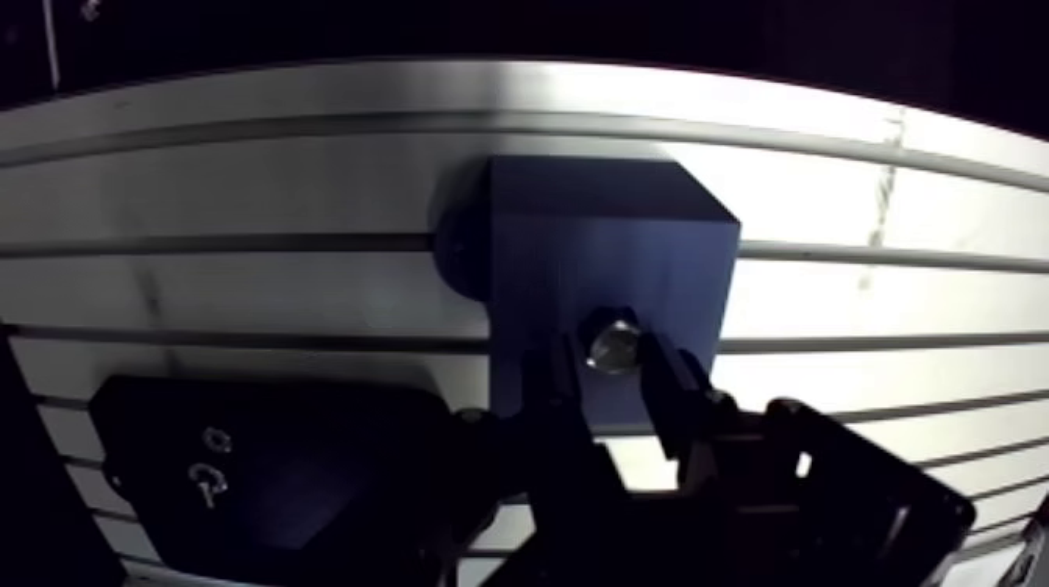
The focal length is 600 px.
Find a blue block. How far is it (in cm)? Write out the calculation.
Location: (614, 233)
Opposite edges: (490, 286), (730, 280)
Apparent span = sqrt((730 - 490)^2 + (286 - 280)^2) = 240 px
Actual span: about 7.2 cm
Distance = focal length * actual span / apparent span = 600 * 7.2 / 240 = 18.0 cm
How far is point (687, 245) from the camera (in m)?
0.167
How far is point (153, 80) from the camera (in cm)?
20.8
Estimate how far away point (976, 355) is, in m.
0.279
